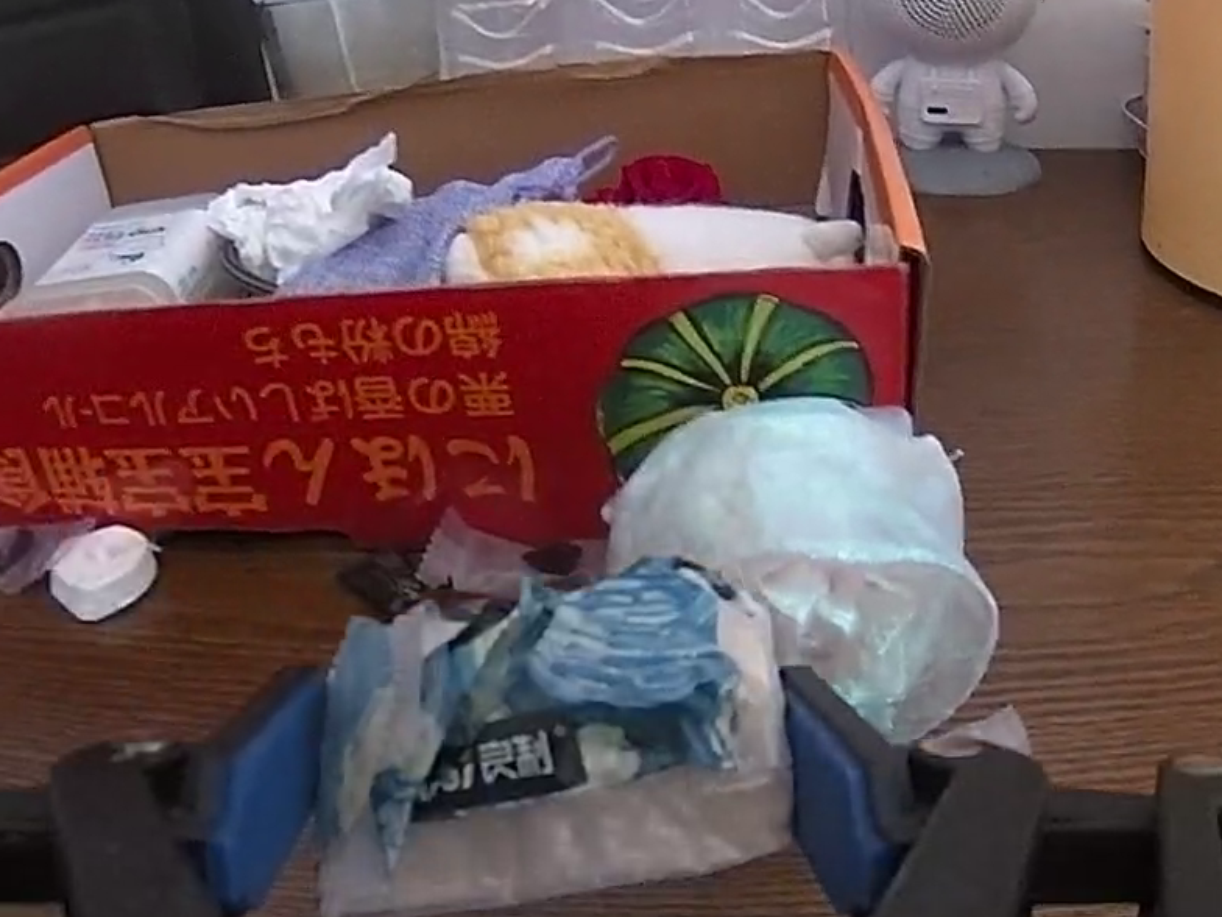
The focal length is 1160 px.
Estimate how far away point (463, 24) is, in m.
0.51
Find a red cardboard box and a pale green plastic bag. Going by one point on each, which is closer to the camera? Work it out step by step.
Red cardboard box: at (296, 448), depth ≈ 27.2 cm
Pale green plastic bag: at (795, 541), depth ≈ 18.3 cm
Depths: 18.3 < 27.2
Answer: pale green plastic bag
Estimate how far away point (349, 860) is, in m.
0.12
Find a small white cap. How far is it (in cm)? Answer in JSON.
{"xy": [105, 576], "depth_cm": 27.4}
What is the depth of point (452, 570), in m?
0.26
